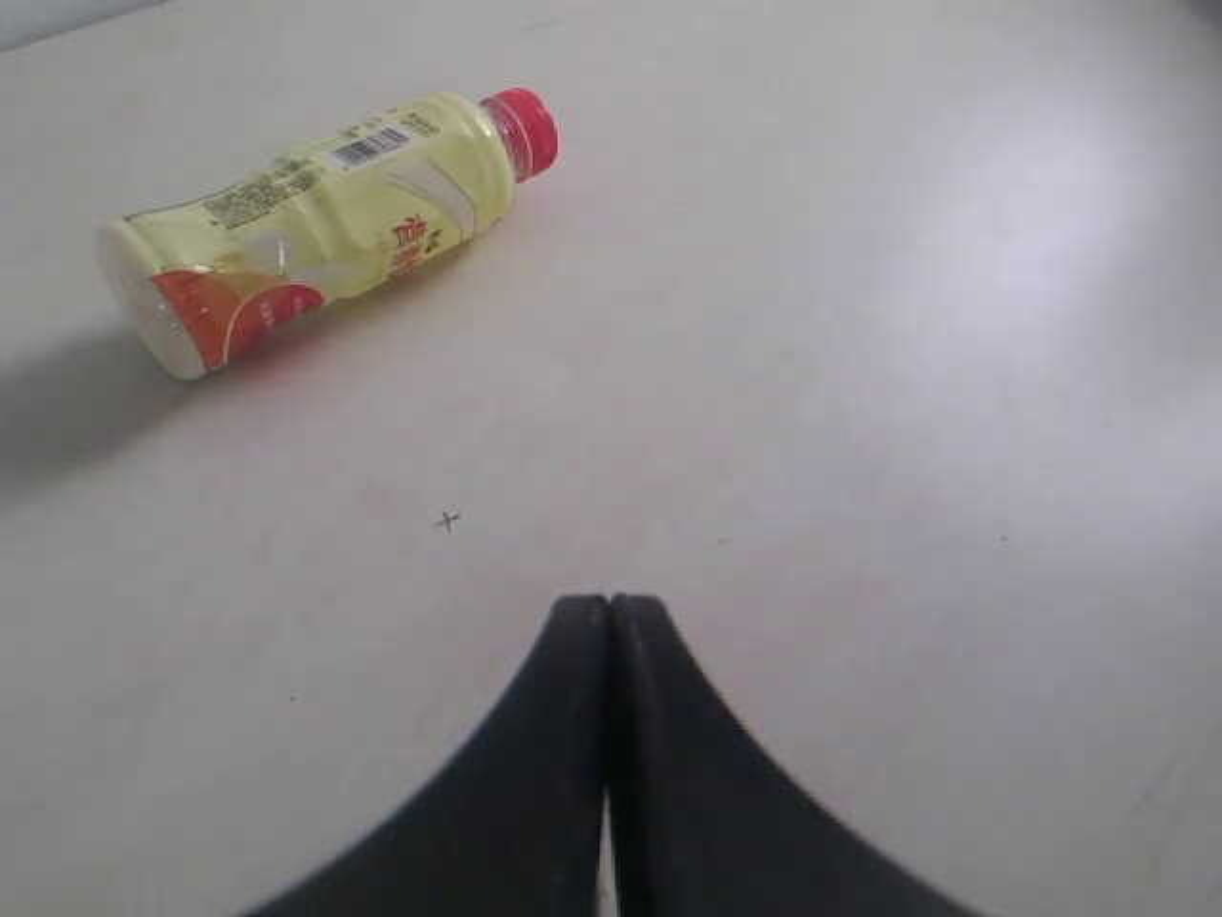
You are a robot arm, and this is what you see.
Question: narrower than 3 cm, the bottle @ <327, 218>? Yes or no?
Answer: No

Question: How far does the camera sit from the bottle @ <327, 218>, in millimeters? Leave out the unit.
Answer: 369

